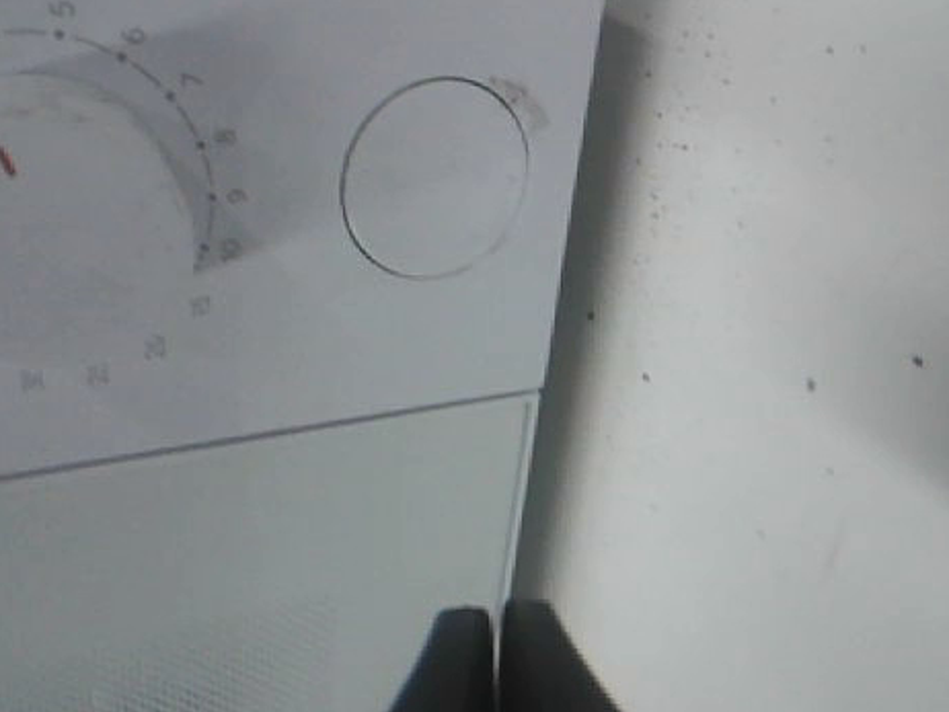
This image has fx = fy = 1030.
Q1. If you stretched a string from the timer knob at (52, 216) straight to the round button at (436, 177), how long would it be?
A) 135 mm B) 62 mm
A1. B

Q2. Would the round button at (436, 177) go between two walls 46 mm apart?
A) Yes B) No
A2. A

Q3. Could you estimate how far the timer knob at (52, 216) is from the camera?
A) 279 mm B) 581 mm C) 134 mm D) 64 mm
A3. C

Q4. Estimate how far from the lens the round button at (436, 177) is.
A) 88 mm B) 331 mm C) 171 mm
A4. C

